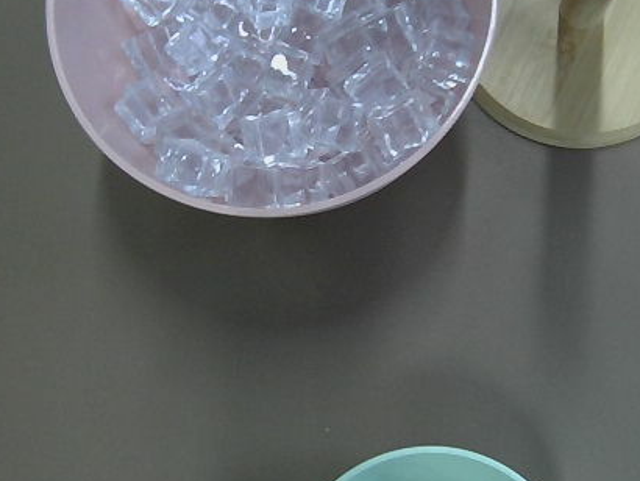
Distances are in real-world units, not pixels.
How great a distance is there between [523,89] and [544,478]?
0.690 feet

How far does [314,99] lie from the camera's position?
358mm

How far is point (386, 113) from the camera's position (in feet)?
1.10

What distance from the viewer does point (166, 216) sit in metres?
0.41

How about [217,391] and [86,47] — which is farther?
[217,391]

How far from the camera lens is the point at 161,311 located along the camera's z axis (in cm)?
40.7

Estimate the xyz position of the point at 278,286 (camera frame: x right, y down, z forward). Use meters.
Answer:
(-0.023, 0.026, 0.402)

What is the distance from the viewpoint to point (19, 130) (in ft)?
1.42

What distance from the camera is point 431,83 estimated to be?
0.33 metres

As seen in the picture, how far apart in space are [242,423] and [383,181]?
0.548 feet

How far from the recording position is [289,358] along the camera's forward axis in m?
0.40

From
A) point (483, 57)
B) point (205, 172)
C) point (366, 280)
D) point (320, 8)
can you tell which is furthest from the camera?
point (366, 280)

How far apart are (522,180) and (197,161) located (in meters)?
0.18

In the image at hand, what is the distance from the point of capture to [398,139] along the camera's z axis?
0.33m

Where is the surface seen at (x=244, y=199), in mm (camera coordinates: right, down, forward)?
(-34, -19, 334)

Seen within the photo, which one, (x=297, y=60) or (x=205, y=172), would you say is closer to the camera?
(x=205, y=172)

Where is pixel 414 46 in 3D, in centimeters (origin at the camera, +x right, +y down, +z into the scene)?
(4.5, -9.3, 34.6)

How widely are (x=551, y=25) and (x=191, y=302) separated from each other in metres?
0.25

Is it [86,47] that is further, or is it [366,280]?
[366,280]

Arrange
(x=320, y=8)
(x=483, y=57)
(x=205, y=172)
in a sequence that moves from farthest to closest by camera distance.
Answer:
(x=320, y=8) > (x=205, y=172) > (x=483, y=57)

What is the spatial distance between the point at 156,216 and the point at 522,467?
0.24 metres

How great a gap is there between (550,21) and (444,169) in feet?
0.33

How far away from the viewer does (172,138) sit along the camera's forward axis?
1.126 feet
